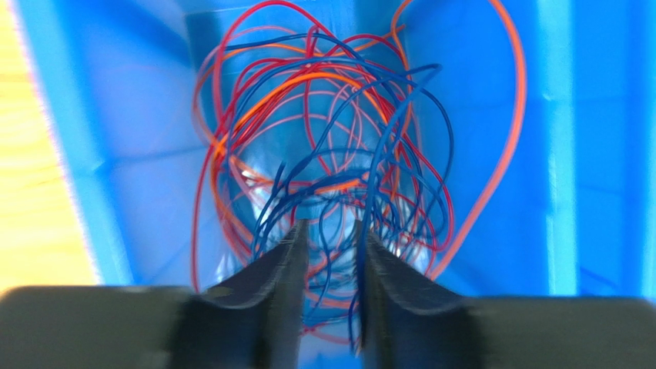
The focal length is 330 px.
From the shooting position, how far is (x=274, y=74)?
0.623 ft

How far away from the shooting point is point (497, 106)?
12.5cm

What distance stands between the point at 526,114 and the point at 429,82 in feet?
0.244

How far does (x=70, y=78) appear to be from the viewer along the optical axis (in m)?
0.086

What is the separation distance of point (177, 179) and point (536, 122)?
5.38 inches

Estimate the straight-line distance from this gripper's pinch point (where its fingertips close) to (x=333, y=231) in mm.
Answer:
65

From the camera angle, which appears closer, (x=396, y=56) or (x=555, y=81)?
(x=555, y=81)

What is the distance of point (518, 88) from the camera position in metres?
0.112

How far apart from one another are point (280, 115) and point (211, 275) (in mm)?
97

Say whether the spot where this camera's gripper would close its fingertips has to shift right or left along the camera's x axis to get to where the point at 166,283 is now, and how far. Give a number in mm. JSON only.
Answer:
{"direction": "left", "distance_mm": 57}

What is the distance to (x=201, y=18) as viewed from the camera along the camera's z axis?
0.183 meters

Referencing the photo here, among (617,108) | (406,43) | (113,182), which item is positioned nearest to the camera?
(113,182)

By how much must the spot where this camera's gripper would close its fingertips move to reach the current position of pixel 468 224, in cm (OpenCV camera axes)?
(6.7, 0.0, 1.3)

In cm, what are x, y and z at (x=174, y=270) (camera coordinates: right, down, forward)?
(-5.9, 3.1, 12.2)

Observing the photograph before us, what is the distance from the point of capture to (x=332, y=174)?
20.4cm

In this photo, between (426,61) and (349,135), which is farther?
(349,135)

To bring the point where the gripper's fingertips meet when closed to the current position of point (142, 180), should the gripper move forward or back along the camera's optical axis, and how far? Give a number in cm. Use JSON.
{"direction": "back", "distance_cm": 3.8}

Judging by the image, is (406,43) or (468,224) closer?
(468,224)

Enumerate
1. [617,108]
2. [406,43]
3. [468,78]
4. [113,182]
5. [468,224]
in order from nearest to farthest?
[113,182] < [617,108] < [468,78] < [468,224] < [406,43]

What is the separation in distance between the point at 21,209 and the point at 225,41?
0.513 feet

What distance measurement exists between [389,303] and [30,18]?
0.371 ft

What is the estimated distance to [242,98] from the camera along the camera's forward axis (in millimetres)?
192

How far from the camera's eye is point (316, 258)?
0.698 feet

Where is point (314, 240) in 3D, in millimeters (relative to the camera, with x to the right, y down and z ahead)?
(-12, 34, 212)

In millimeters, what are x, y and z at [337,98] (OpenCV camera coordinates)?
(2, -53, 199)

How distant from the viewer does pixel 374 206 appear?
0.205 meters

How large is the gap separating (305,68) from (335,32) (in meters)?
0.027
